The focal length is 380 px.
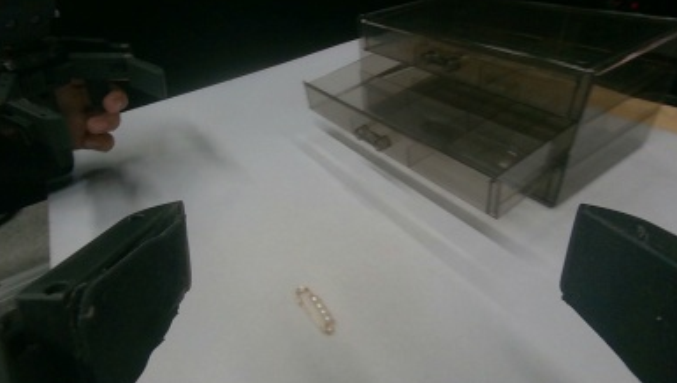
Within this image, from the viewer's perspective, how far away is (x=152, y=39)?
0.530 m

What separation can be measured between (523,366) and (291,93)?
41.2 centimetres

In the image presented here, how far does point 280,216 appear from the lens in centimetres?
31.2

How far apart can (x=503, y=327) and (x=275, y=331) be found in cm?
13.2

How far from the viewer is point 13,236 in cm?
140.7

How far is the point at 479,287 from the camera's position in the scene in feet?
0.782

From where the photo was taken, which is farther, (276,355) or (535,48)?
(535,48)

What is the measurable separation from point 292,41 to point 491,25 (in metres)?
0.346

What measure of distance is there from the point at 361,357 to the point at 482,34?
35.9cm

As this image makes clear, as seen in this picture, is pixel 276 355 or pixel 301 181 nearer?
pixel 276 355

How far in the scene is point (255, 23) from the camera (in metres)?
0.603

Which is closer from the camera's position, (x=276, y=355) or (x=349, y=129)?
(x=276, y=355)

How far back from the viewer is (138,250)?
6.6 centimetres

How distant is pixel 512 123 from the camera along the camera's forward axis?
285 millimetres

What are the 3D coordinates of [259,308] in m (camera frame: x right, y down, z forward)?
(-0.051, 0.075, 0.243)

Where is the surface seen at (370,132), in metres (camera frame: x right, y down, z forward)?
(0.026, -0.048, 0.312)

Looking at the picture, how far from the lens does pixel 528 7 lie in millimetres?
367

